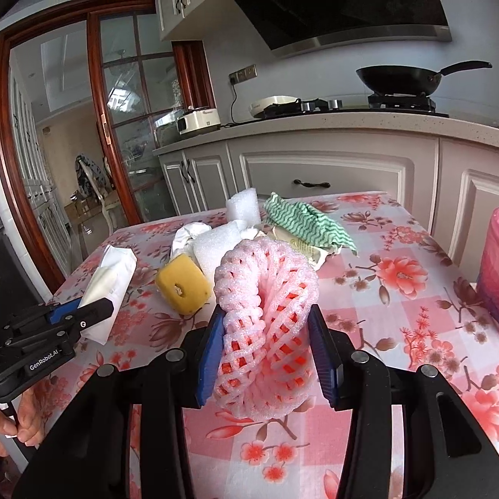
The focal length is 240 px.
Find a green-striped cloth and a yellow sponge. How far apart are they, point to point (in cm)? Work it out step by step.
Green-striped cloth: at (299, 217), depth ≈ 29.8 cm
Yellow sponge: at (182, 283), depth ≈ 27.3 cm
Gap in the image plane ≈ 16.6 cm
Depth gap = 29.8 - 27.3 = 2.5 cm
Straight-line distance = √(gap in the image plane² + depth gap²) = √(16.6² + 2.5²) = 16.8 cm
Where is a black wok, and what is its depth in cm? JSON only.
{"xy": [387, 80], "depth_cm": 50.3}
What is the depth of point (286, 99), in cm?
93.5
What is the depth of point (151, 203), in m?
1.612
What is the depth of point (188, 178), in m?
1.186
